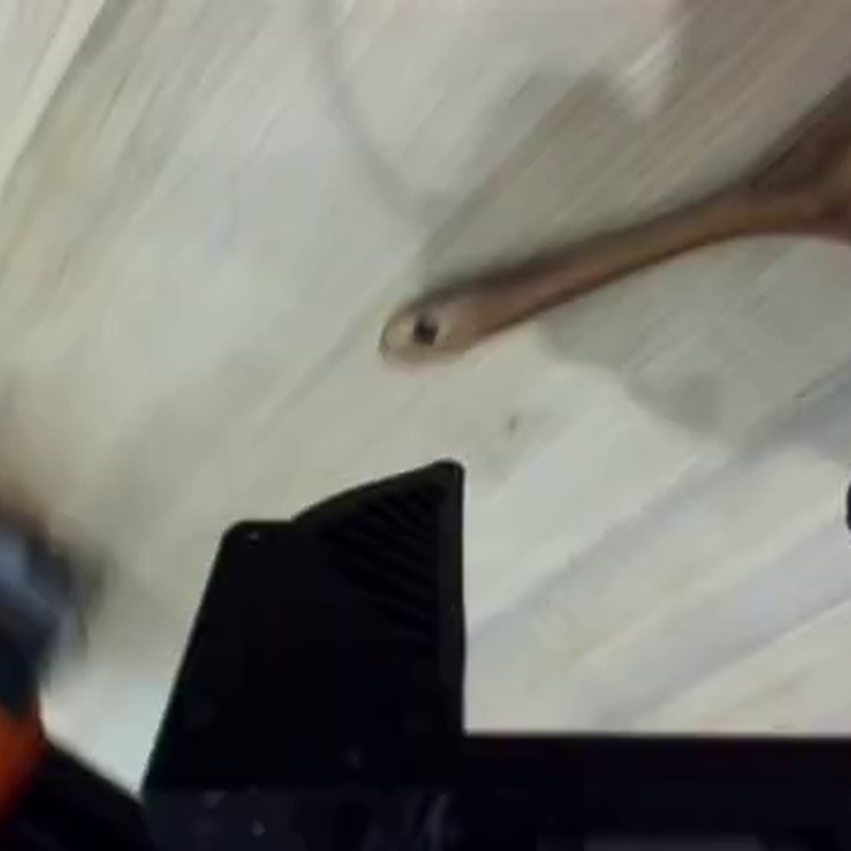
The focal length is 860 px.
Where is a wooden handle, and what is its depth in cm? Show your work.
Pixel: (483, 303)
Edges: (382, 345), (766, 199)
Span in the image = √((766 − 382)² + (345 − 199)²) = 411 px
True span ≈ 15.0 cm
Distance from the camera = focal length × true span / span in the image = 860 × 15.0 / 411 = 31.4 cm
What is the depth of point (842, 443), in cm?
32.9
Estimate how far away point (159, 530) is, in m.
0.422
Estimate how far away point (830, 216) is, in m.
0.271
